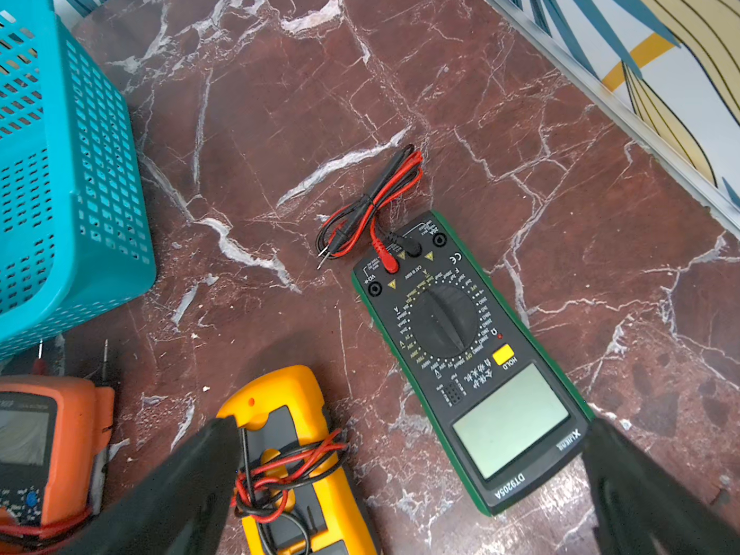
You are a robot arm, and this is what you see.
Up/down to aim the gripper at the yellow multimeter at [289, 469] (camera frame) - Down
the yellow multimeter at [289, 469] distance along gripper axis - 7.2 cm
